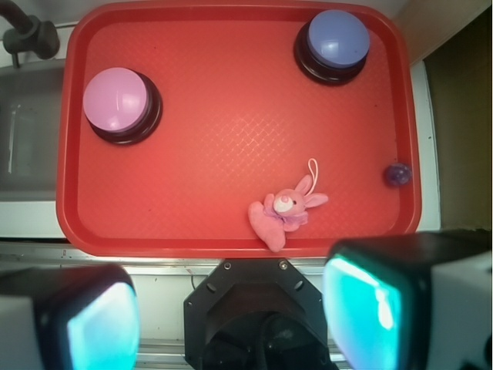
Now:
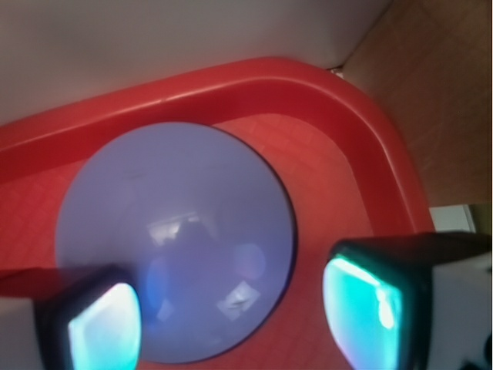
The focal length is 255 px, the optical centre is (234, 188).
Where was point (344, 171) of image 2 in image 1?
[384, 52]
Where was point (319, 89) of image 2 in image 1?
[382, 20]
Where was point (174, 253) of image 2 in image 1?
[342, 36]
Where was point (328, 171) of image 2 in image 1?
[378, 50]
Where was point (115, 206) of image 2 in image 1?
[329, 23]
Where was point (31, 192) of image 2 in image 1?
[280, 26]
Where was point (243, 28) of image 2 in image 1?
out of view
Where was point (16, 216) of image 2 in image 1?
[273, 31]
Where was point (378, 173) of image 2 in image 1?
[395, 51]
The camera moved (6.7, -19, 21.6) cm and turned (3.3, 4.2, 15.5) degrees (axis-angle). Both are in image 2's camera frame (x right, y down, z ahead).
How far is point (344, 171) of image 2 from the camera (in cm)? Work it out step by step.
In image 1: (384, 52)
Lens distortion: too large to triangulate
Estimated depth ≈ 11.4 cm
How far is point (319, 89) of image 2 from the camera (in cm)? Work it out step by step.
In image 1: (382, 20)
Lens distortion: too large to triangulate
Estimated depth ≈ 10.3 cm
